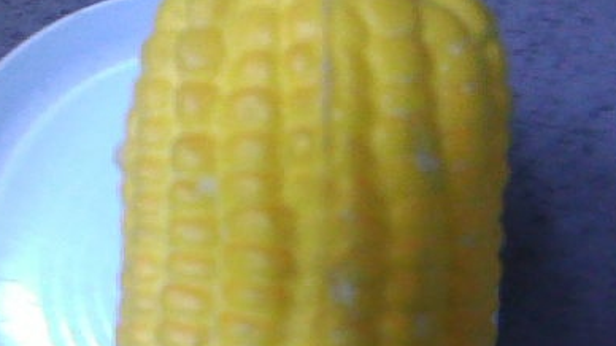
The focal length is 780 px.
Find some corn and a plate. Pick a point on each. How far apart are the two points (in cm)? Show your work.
Corn: pixel (313, 154), depth ≈ 8.2 cm
Plate: pixel (15, 245), depth ≈ 26.5 cm
Difference in the image plane ≈ 9.3 cm
Depth difference = 26.5 − 8.2 = 18.3 cm
Straight-line distance = √(difference in the image plane² + depth difference²) = √(9.3² + 18.3²) = 20.5 cm
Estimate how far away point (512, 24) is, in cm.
26.1
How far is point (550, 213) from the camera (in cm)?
25.4
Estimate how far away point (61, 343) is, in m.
0.261
